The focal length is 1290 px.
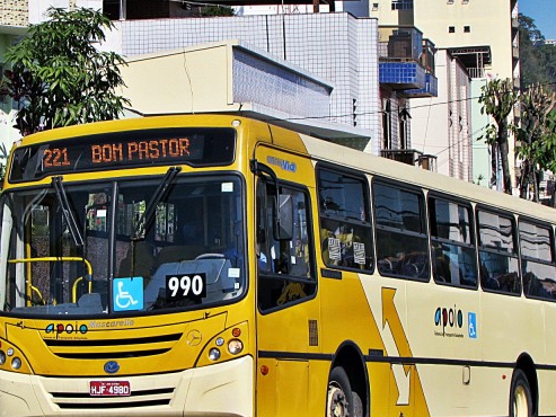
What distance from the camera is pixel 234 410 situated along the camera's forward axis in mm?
11020

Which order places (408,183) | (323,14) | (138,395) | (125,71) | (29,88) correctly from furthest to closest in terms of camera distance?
(323,14) → (125,71) → (29,88) → (408,183) → (138,395)

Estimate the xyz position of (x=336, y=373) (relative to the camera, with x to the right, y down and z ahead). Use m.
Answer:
(0.58, 1.63, 12.77)

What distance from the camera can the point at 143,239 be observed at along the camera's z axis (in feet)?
37.6

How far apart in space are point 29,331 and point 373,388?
3.76 metres

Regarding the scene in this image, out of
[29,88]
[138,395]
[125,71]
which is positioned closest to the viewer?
[138,395]

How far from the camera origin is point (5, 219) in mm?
12315

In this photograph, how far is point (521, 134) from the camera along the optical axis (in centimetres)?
3223

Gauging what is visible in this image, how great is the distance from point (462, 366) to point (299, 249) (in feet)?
15.3

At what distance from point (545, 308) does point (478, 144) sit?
54206 millimetres

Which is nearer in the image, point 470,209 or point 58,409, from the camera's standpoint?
point 58,409

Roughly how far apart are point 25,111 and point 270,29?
20.9m

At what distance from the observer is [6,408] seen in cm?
1180

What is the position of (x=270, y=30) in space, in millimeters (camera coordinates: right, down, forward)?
(-238, -5348, 39057)

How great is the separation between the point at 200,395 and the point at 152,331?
0.68m

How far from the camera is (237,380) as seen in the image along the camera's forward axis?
11.0 metres

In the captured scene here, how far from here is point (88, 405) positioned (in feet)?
37.3

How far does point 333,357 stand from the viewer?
12.6m

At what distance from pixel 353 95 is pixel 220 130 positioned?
91.6 ft

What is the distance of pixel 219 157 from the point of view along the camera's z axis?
455 inches

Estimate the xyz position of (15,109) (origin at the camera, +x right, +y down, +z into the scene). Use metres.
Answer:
(-5.40, -2.03, 26.60)

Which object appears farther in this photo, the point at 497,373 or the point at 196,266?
the point at 497,373

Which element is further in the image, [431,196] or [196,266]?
[431,196]
